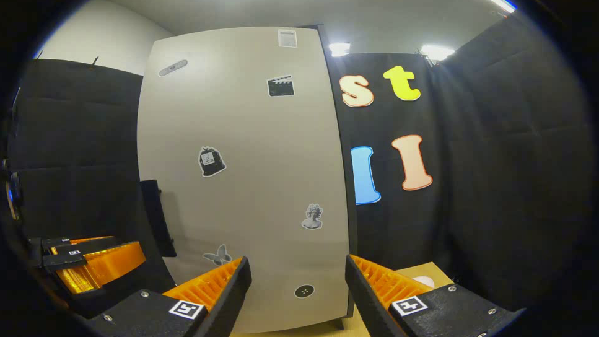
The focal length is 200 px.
1. i need the depth for the white printed label at (x=287, y=39)
A: 767 millimetres
B: 327 millimetres
C: 501 millimetres
B
2. i need the depth for the spot at (x=440, y=56)
A: 864 millimetres
B: 1553 millimetres
A
3. i need the depth for the black button at (x=301, y=292)
A: 467 millimetres
B: 327 millimetres
B
4. i need the depth for the grey bust at (x=312, y=216)
A: 333 millimetres
B: 632 millimetres
C: 176 millimetres
D: 93 millimetres
A
